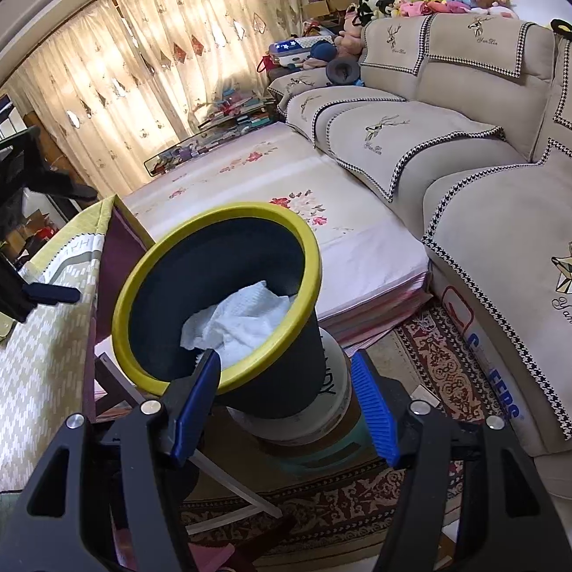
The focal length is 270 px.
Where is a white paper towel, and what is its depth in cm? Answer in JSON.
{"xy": [234, 326], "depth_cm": 31.8}
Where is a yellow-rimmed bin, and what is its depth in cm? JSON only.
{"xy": [232, 247], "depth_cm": 34.0}
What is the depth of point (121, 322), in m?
0.254
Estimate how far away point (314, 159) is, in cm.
134.3
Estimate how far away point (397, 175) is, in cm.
69.1
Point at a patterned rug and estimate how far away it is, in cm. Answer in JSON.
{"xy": [342, 511], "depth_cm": 54.0}
